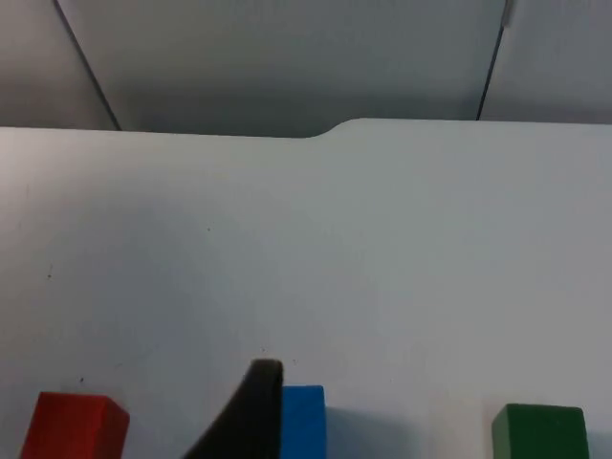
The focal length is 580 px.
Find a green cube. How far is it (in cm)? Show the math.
Position in the image: (540, 433)
Edge pixels: (491, 431), (585, 431)
Size in the image = 585 - 491 = 94 px
True size ~ 6.3 cm
Depth = focal length * true size / size in the image = 580 * 6.3 / 94 = 38.9 cm
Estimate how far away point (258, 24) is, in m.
0.54
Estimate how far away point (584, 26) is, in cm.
51.3
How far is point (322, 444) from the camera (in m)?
0.38
